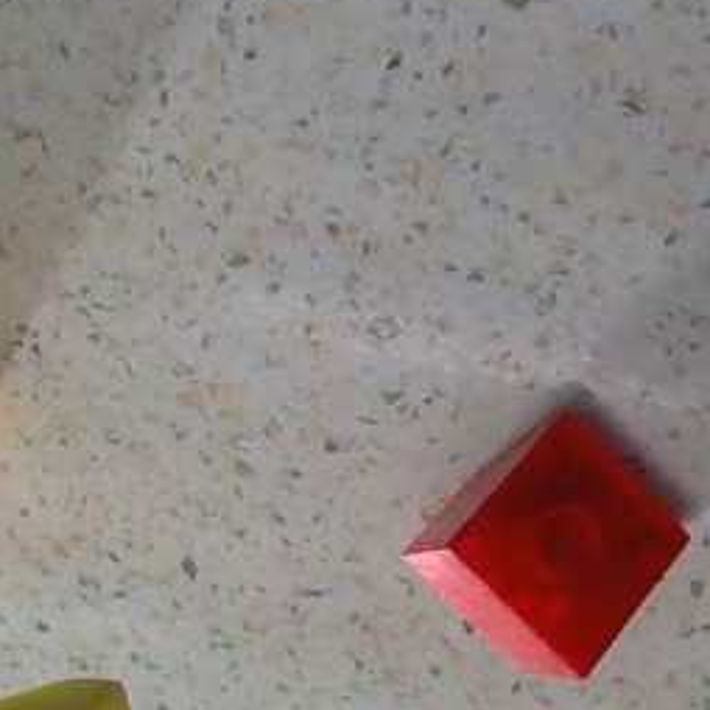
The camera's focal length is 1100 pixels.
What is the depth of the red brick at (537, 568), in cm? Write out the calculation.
Physical size ~ 3.9 cm
Edge pixels: (481, 629), (637, 461)
Size in the image = sqrt((637 - 481)**2 + (629 - 461)**2) = 229 px
Depth = focal length * physical size / size in the image = 1100 * 3.9 / 229 = 18.7 cm
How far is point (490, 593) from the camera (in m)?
0.176
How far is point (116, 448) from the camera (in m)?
0.226
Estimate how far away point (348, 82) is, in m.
0.183
